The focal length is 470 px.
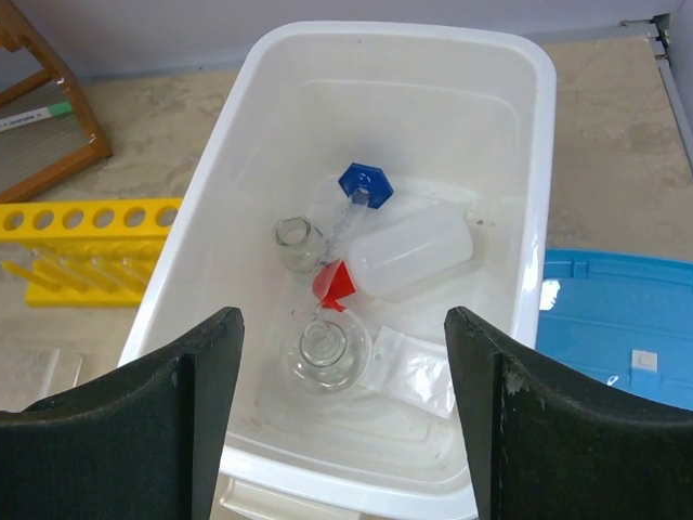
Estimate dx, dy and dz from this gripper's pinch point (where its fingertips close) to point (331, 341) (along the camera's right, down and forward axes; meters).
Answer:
(-0.011, 0.049, 0.232)

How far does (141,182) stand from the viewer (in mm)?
560

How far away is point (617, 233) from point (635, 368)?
0.13 meters

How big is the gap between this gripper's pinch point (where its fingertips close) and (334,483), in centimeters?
12.8

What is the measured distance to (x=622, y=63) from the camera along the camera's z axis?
0.54m

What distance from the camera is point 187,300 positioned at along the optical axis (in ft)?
1.04

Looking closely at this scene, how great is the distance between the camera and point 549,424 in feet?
0.24

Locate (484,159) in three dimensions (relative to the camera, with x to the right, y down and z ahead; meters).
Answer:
(0.130, -0.094, 0.440)

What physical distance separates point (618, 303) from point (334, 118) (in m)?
0.31

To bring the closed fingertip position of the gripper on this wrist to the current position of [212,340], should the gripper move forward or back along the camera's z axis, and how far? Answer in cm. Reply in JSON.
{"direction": "back", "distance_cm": 3.5}

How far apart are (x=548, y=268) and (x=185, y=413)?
1.356 ft

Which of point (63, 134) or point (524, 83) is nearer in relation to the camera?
point (524, 83)

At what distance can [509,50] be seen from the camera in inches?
13.23

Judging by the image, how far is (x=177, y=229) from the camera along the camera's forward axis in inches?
12.22

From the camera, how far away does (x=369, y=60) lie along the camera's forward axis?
38.0 centimetres

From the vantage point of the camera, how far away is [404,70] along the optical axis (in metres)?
0.38

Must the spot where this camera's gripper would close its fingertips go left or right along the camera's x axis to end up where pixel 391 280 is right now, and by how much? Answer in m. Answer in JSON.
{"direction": "right", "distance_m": 0.041}

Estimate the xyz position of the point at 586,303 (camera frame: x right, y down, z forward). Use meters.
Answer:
(0.219, 0.040, 0.424)

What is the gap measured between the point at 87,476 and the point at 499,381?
0.245 feet

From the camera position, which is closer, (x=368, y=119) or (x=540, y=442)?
(x=540, y=442)

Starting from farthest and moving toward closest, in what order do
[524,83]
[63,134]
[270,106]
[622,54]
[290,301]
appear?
1. [63,134]
2. [622,54]
3. [290,301]
4. [270,106]
5. [524,83]

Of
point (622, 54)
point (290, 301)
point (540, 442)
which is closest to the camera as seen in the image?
point (540, 442)

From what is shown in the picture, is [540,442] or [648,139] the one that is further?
[648,139]

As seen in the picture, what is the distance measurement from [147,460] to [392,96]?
38.1 cm

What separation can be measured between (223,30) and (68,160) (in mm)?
249

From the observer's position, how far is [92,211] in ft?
1.43

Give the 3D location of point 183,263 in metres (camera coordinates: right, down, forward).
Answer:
(-0.108, 0.003, 0.310)
